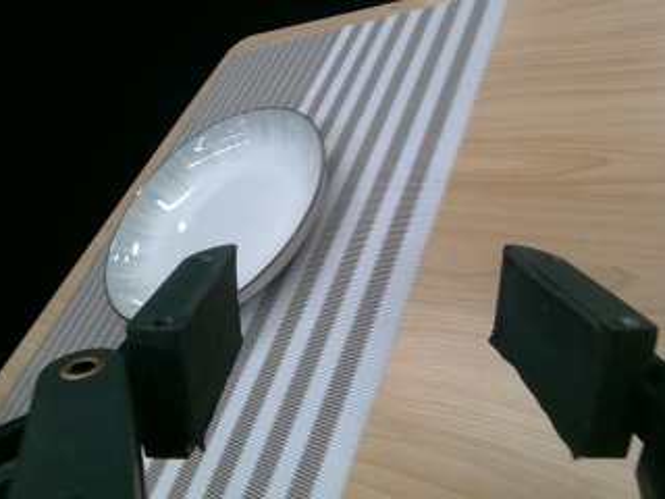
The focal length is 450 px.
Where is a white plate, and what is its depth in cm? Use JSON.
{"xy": [225, 204], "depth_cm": 34.7}
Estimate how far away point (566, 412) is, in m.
0.075
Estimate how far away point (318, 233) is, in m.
0.285
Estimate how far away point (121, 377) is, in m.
0.065
